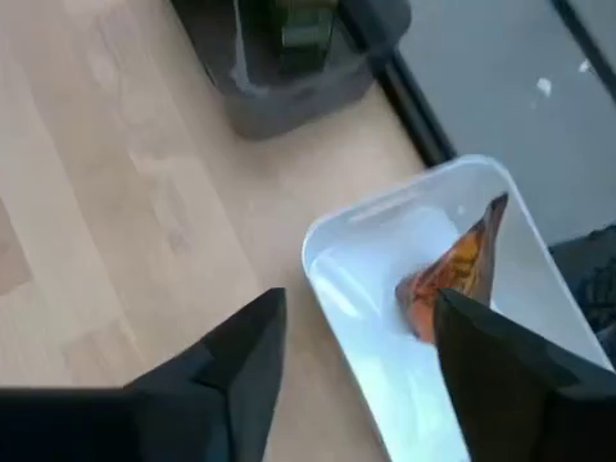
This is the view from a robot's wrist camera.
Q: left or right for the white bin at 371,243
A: In this image, the white bin at 371,243 sits on the gripper's right.
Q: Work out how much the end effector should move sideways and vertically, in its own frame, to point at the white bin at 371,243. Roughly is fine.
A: To line the gripper up with the white bin at 371,243 in its own frame, it should move 3 cm to the right and 6 cm down.
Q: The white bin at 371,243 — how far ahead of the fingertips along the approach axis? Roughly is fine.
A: The approach-axis offset between the TCP and the white bin at 371,243 is 20 cm.
